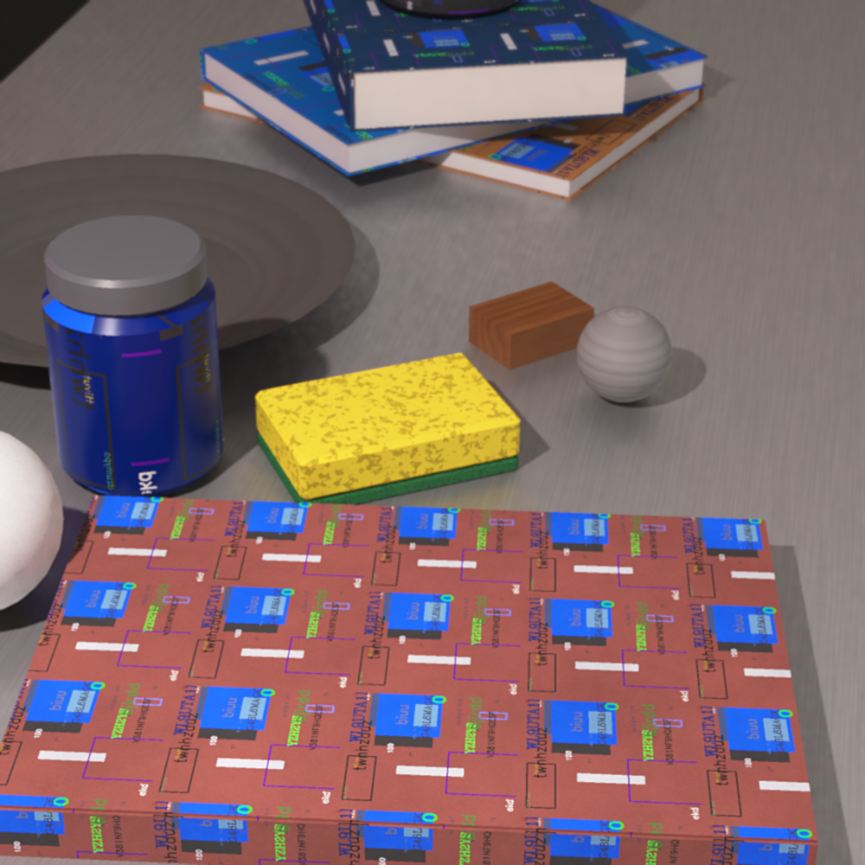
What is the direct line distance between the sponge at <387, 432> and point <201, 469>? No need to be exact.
74 mm.
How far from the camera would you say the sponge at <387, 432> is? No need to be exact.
752 mm.
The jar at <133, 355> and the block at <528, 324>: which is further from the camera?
The block.
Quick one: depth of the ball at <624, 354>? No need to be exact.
796 mm.
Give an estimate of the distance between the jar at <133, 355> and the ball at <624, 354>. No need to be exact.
204 mm.
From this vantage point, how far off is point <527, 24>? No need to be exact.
1037 mm.
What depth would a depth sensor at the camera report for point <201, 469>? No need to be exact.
757 mm.
